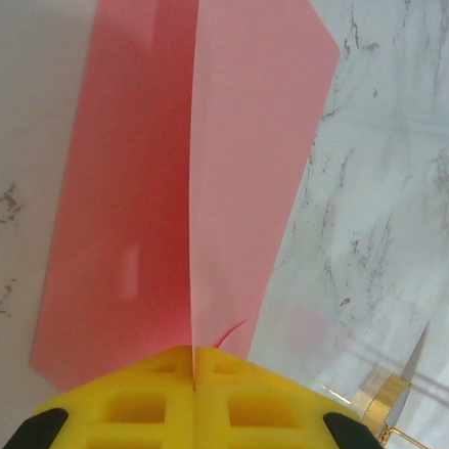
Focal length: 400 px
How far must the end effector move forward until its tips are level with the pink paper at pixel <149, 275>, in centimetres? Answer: 2.0 centimeters
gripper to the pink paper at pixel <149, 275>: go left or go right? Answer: left
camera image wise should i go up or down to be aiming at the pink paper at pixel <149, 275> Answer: up
